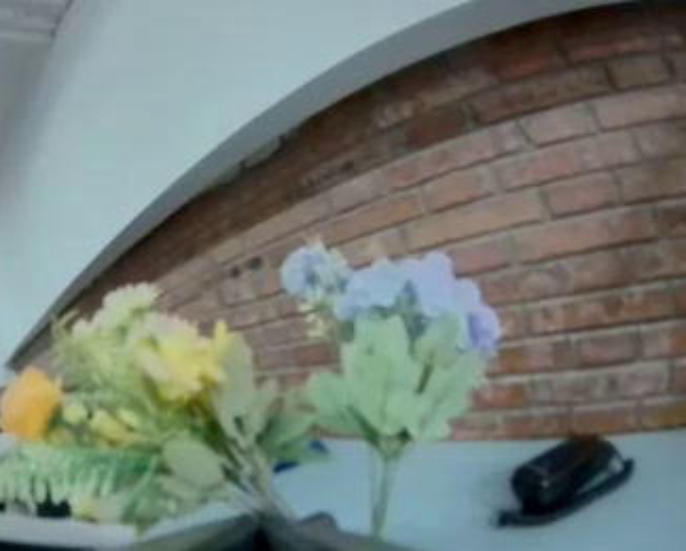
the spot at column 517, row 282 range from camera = 524 mm.
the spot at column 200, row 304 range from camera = 842 mm.
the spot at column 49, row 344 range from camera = 1610 mm.
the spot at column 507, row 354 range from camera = 526 mm.
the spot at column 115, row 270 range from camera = 1065 mm.
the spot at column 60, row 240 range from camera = 1049 mm.
